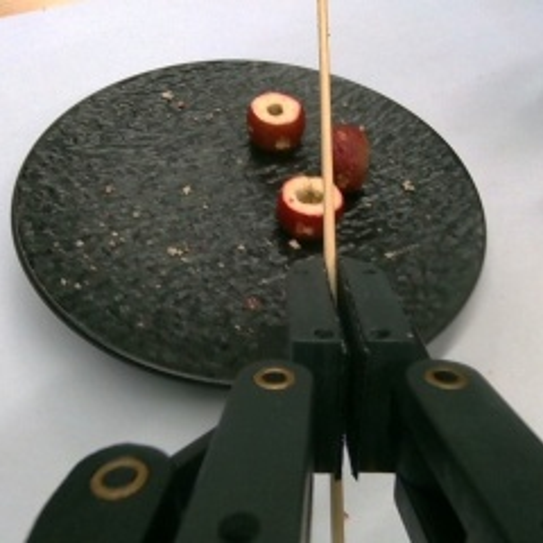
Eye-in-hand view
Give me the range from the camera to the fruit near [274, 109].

Its depth is about 25.3 centimeters.

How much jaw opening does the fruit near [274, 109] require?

Around 2.8 centimeters, I'd say.

